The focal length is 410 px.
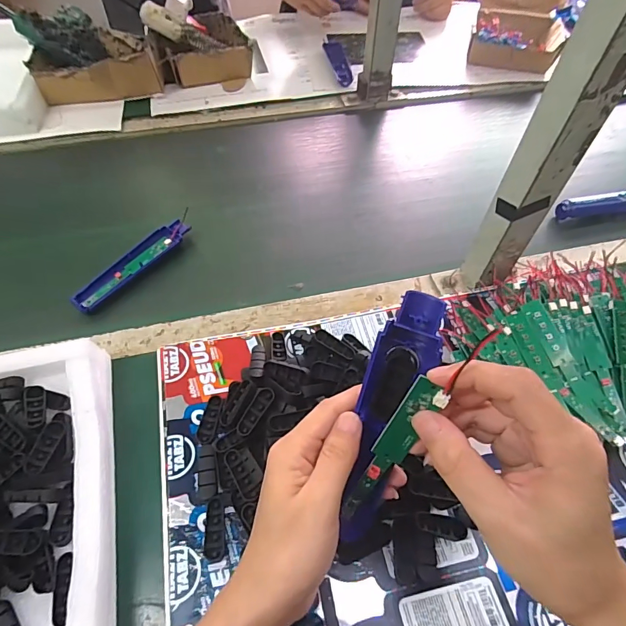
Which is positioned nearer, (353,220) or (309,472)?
(309,472)

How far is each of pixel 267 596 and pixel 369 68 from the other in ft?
2.615

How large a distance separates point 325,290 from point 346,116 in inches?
16.72

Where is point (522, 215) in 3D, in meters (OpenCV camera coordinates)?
(0.212, -0.099, 0.415)

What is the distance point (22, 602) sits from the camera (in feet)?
1.013

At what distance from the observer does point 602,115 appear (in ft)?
1.110

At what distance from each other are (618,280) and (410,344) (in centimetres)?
34.3

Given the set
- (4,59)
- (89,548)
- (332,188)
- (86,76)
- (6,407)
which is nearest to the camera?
(89,548)

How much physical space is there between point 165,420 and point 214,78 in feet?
2.217

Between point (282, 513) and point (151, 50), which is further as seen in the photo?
point (151, 50)

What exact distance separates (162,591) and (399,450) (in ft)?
0.800

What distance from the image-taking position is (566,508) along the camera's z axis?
0.185 metres

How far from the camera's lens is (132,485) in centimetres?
38.1

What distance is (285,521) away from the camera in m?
0.233

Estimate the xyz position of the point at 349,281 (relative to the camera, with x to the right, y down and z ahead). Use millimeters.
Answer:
(48, -41, 536)

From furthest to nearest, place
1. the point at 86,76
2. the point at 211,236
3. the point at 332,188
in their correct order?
the point at 86,76 > the point at 332,188 > the point at 211,236

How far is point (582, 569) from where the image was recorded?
186mm

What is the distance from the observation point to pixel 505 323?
1.420ft

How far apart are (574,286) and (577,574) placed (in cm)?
35.4

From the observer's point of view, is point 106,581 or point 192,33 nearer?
point 106,581

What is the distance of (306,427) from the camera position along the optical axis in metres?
0.266

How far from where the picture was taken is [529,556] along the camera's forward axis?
193mm

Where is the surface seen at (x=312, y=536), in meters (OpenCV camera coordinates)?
(0.000, 0.124, 0.227)
